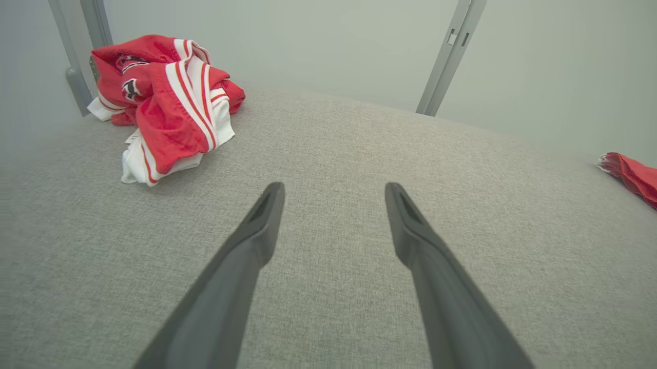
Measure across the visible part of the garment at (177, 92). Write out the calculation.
Real span ≈ 13.2 cm
Edges: (113, 123), (223, 71)
Span in the image = √((223 − 113)² + (123 − 71)²) = 122 px
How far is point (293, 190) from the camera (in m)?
0.23
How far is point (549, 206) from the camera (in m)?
0.28
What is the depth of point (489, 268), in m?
0.20
